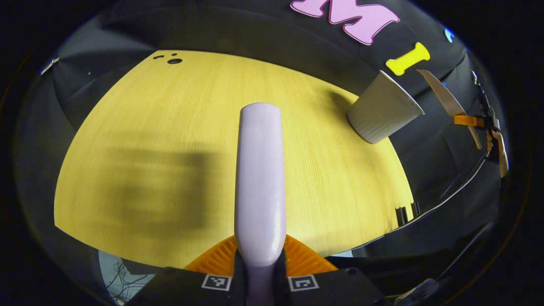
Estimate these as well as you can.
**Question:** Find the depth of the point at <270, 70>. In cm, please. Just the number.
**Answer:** 54.6

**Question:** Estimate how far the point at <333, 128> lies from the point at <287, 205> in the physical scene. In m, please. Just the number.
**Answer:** 0.312

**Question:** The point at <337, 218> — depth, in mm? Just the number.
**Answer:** 305

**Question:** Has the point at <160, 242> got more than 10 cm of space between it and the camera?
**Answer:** Yes.

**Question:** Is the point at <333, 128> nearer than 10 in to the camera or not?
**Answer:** No.

